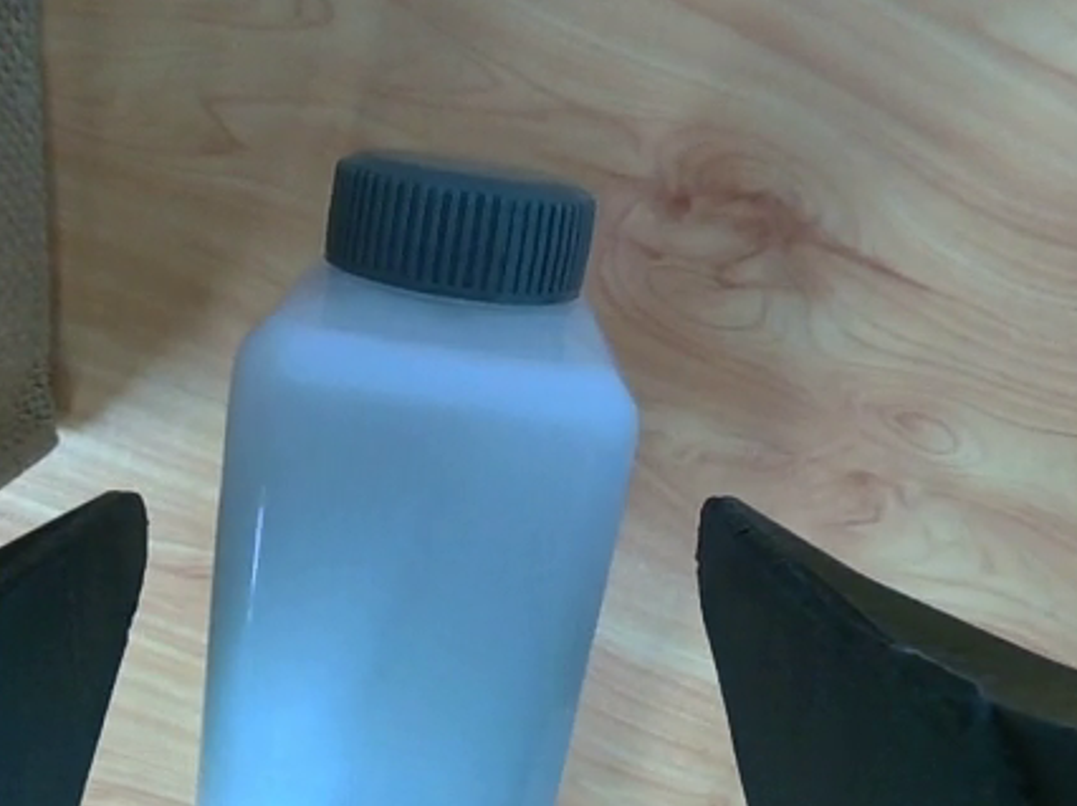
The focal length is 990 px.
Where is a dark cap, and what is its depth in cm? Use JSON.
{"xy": [463, 231], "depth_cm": 11.4}
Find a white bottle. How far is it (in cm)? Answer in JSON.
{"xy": [431, 423], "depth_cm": 10.4}
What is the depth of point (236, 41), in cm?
16.4
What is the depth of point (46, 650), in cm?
11.5
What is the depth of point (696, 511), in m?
0.188
